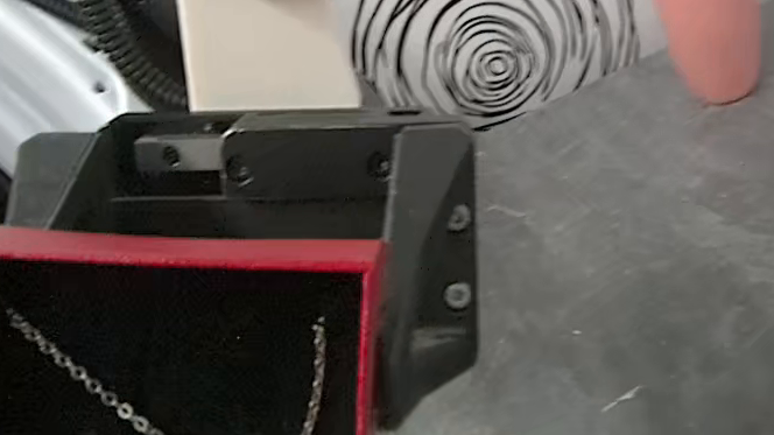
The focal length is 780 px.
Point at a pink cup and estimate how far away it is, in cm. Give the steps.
Pixel: (717, 71)
Opposite edges: (667, 34), (758, 12)
Size in the image = √((758 - 667)² + (34 - 12)²) = 94 px
Actual size ≈ 6.8 cm
Distance from the camera = focal length · actual size / size in the image = 780 · 6.8 / 94 = 56.4 cm
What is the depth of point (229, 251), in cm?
13.3
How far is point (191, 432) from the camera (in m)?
0.146
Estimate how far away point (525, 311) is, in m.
0.534
